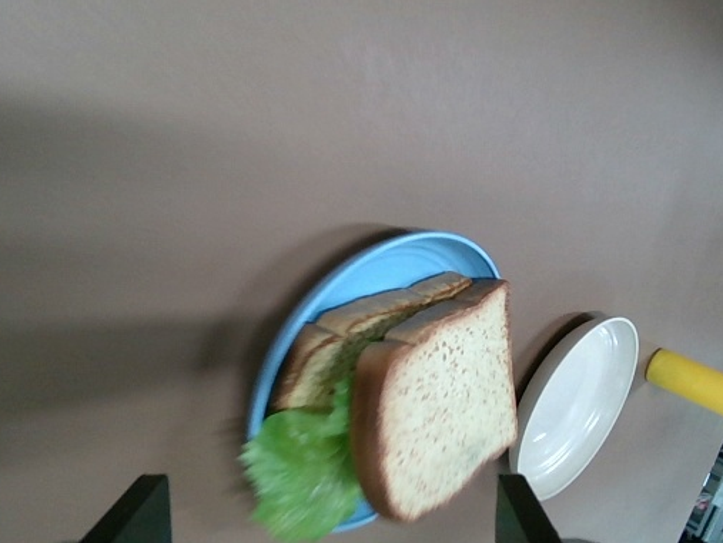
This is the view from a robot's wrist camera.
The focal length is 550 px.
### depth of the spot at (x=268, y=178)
~26.2 centimetres.

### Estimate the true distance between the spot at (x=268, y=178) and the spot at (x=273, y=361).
~8.9 centimetres.

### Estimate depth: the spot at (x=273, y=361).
~27.3 centimetres.

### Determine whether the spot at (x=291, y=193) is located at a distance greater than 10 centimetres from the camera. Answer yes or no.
Yes.

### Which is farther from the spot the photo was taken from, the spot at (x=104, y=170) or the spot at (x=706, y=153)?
The spot at (x=706, y=153).

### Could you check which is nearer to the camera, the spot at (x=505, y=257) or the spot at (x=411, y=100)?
The spot at (x=411, y=100).

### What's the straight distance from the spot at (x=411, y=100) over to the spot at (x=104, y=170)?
~16.2 centimetres.

